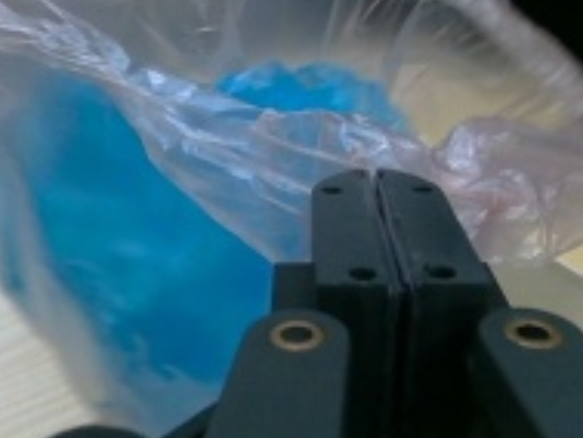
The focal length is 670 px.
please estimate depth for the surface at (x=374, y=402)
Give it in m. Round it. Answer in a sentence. Seen from the camera, the surface at (x=374, y=402) lies at a depth of 0.08m.
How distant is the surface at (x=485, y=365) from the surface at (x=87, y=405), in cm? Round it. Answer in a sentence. The actual distance between the surface at (x=87, y=405) and the surface at (x=485, y=365) is close to 32cm.
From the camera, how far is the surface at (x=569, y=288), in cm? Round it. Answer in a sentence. The estimated depth of the surface at (x=569, y=288) from the camera is 27cm.
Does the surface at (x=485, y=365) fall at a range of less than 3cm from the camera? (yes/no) No.
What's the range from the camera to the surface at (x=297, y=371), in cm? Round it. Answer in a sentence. Relative to the camera, the surface at (x=297, y=371) sits at a depth of 7cm.
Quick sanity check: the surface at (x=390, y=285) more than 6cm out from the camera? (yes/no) Yes.
